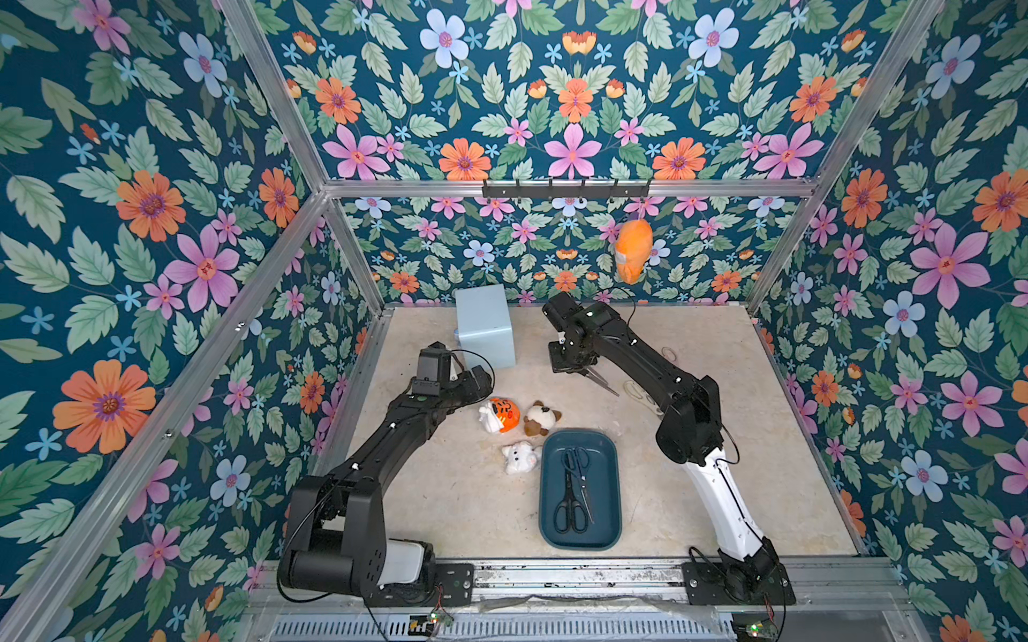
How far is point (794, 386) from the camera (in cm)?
107.0
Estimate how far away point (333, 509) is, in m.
0.467
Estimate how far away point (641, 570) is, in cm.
77.6
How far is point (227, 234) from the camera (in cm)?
70.0
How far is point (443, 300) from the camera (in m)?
1.260
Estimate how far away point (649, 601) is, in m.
0.735
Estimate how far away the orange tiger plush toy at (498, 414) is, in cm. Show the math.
Opposite edges: (477, 414), (519, 414)
Actual size ~ 9.8 cm
Size in pixels = 519 - 477 = 42 px
Focal length ~ 390 px
Depth = focal length * actual size / size in pixels = 390 * 9.8 / 42 = 91.0 cm
